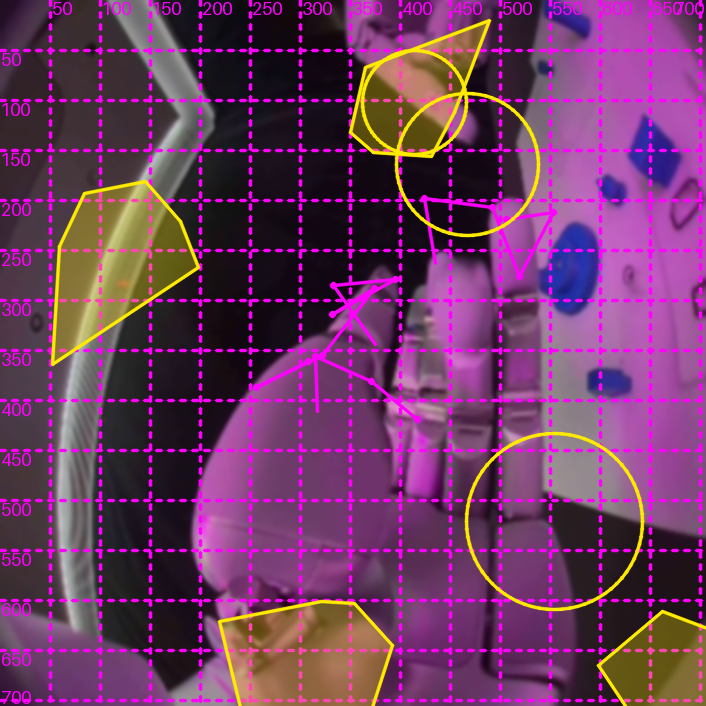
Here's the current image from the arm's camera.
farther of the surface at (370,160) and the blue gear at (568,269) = The surface at (370,160)
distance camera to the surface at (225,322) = 27.9 inches
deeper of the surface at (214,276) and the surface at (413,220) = The surface at (214,276)
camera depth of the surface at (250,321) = 27.0 inches
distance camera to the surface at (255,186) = 31.8 inches
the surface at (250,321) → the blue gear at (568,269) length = 28.6 inches
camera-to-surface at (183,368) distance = 28.2 inches
